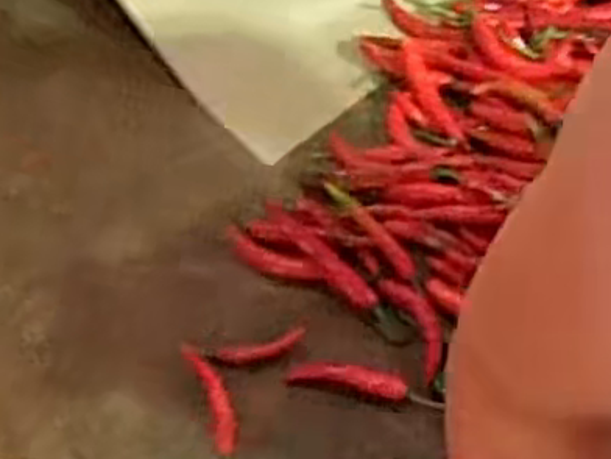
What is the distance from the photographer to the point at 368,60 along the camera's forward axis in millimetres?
1034

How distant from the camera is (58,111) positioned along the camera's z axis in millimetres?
993

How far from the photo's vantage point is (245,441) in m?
0.832

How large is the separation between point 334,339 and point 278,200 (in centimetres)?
14.5

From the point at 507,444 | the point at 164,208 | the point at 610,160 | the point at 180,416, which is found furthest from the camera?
the point at 164,208

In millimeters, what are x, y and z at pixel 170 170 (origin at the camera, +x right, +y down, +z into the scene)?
(-121, -53, 993)

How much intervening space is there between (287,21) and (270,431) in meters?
0.427

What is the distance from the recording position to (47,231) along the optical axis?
3.185 ft

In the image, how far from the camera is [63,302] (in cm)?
89.9

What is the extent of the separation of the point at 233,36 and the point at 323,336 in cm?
31.7

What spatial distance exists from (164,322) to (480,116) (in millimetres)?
324

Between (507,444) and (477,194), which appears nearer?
(507,444)

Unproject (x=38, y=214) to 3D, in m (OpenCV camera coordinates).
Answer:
(-0.233, -0.013, 0.975)

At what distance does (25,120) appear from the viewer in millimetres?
987

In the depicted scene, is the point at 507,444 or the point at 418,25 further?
the point at 418,25

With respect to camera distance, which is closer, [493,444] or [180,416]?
[493,444]

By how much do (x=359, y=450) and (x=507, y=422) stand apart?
0.450m

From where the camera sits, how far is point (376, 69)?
1026 millimetres

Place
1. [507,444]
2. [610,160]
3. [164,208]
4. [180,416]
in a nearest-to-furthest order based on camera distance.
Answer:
[610,160]
[507,444]
[180,416]
[164,208]

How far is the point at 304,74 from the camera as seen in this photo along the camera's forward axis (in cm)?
102.1

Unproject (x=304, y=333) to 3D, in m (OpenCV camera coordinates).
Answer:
(0.000, 0.082, 0.866)

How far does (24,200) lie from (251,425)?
1.000 feet

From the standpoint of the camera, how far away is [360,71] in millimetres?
1029
